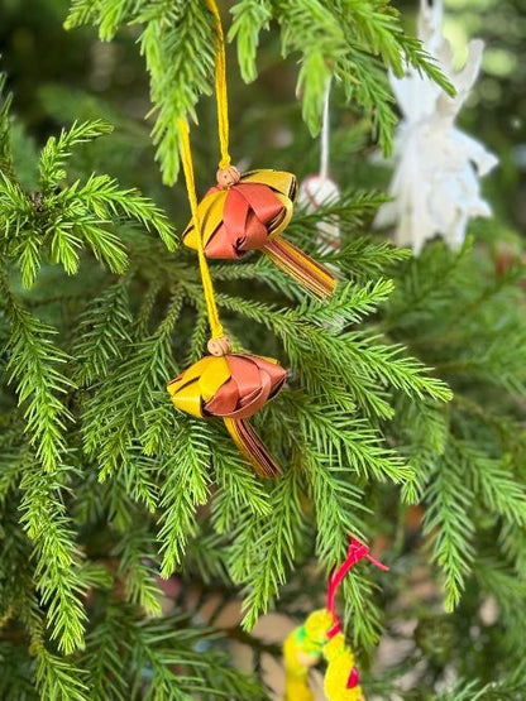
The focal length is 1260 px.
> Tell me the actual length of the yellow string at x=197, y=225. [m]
0.100
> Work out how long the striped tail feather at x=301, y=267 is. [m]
0.037
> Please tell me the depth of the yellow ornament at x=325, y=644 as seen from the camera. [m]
0.631
